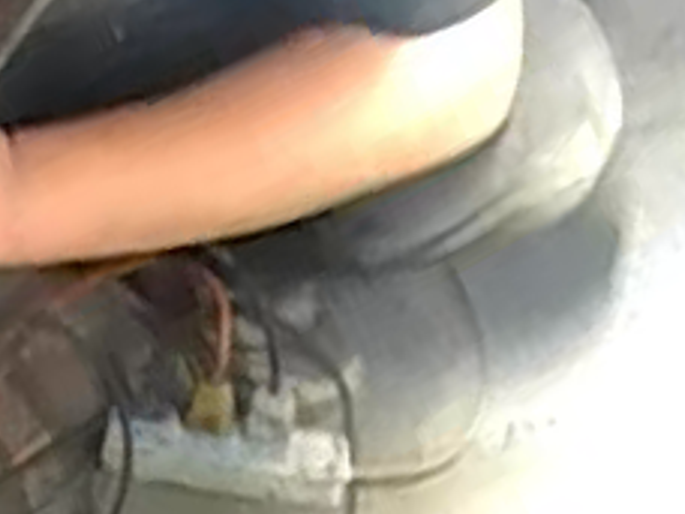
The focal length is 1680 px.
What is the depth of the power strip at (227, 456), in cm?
116.9
